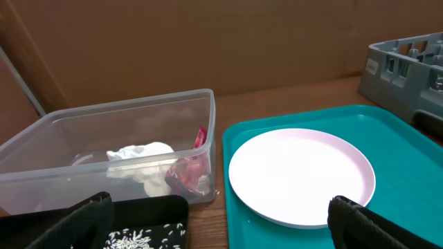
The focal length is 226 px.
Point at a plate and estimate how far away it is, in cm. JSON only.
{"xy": [302, 176], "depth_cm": 31.5}
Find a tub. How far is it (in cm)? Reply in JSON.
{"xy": [84, 128], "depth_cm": 42.8}
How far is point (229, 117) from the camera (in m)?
0.507
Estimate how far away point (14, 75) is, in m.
0.629
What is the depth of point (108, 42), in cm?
56.4
